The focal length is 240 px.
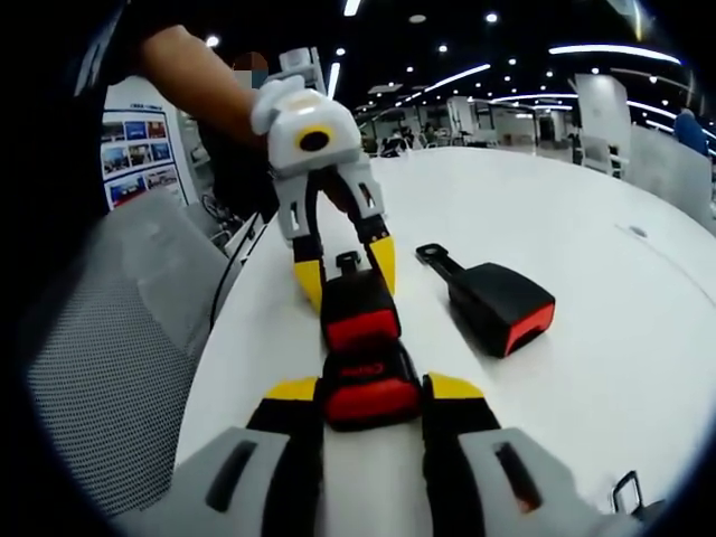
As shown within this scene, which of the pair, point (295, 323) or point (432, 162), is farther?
point (432, 162)

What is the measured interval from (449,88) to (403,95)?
1155mm

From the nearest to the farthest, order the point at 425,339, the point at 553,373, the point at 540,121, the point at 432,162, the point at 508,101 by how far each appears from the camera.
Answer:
the point at 553,373 < the point at 425,339 < the point at 432,162 < the point at 540,121 < the point at 508,101

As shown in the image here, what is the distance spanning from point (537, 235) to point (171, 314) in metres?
0.440

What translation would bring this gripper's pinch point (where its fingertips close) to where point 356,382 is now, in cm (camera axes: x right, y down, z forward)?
(-0.8, -1.1, -2.1)

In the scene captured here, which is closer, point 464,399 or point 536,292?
point 464,399

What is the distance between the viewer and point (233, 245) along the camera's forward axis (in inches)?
24.09

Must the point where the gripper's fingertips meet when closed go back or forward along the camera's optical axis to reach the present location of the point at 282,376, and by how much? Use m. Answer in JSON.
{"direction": "forward", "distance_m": 0.023}

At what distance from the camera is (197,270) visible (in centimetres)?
25.5

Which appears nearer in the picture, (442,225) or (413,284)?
(413,284)

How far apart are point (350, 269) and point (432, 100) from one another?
6125 mm

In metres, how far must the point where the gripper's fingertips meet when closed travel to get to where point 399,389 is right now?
0.029

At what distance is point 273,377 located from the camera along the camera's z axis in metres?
0.149

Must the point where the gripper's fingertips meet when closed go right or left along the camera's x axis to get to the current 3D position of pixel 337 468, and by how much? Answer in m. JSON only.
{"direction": "left", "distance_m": 0.018}

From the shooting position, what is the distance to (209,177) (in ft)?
6.143

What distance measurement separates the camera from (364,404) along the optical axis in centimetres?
9.9

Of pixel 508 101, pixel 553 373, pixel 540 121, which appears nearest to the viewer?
pixel 553 373

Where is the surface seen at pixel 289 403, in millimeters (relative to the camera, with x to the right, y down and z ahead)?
(-30, 50, 79)

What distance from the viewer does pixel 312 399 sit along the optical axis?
8.6 cm

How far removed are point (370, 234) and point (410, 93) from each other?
6144 mm

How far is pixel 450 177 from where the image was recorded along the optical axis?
54.7 centimetres

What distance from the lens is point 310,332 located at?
7.18 inches

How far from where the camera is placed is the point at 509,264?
0.658 ft

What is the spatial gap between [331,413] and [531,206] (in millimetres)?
406

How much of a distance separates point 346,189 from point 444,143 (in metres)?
5.146

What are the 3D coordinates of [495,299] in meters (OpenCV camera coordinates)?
(0.079, 0.015, 0.128)

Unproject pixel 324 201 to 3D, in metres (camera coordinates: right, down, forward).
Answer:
(-0.102, -0.182, 0.569)
